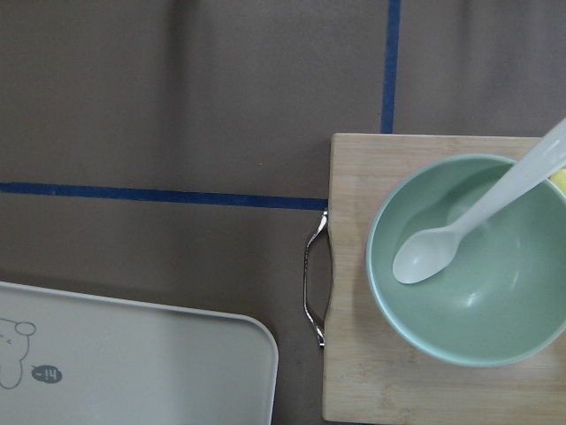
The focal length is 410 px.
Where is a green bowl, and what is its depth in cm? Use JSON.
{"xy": [492, 309], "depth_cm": 29.3}
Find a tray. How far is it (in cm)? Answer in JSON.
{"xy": [87, 359], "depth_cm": 36.4}
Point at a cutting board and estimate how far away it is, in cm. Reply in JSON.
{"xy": [380, 381], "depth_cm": 33.5}
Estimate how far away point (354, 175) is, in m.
0.33
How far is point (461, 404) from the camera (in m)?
0.33
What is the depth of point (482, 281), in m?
0.30
